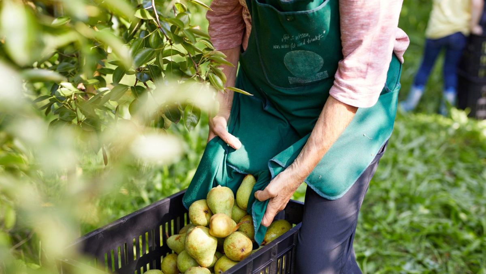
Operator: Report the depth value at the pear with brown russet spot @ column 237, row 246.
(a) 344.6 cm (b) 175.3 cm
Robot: (b) 175.3 cm
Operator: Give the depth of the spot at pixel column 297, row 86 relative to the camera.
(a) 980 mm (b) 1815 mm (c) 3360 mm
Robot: (b) 1815 mm
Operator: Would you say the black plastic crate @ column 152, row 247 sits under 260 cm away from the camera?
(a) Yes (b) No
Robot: (a) Yes
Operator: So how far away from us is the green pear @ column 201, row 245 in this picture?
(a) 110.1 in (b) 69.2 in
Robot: (b) 69.2 in
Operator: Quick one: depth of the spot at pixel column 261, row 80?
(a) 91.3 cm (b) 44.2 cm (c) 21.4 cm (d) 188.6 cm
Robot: (d) 188.6 cm
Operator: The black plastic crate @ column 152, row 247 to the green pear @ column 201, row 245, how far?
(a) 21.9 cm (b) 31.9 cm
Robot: (a) 21.9 cm
